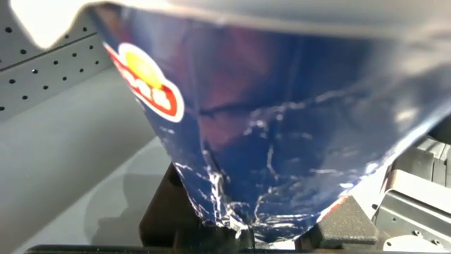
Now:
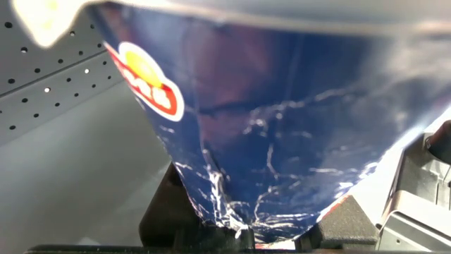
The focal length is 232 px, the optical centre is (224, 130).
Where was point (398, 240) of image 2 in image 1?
[394, 219]
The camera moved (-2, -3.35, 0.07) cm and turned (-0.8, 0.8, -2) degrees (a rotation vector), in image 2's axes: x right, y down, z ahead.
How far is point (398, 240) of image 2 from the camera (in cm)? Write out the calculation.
Match in image 1: (394, 219)
Lens distortion: small
Without the rotation = (394, 219) rotated by (0.8, -0.8, 2) degrees = (385, 220)
Disparity in y = 220 − 240 = -20 px
Pixels from centre = 220 − 130 = 90 px
Depth = (focal length × move down − pixels from centre × move ahead) / disparity = (232 × (-3.35) − 90 × 0.07) / (-20) = (-777.2 − 6.3) / (-20) = -783.5 / (-20) = 39.2 cm
